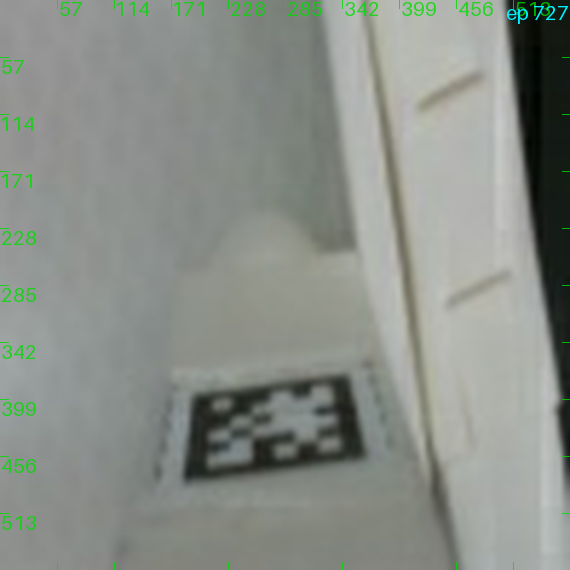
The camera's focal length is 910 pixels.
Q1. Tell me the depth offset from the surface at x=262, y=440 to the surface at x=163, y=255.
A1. About 3.0 inches.

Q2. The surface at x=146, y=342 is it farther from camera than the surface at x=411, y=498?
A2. Yes.

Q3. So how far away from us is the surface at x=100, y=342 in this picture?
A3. About 7.2 inches.

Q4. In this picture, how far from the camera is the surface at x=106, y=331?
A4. About 7.2 inches.

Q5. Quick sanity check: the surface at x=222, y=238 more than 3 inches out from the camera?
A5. Yes.

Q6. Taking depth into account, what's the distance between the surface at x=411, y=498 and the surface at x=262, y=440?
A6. About 0.8 inches.

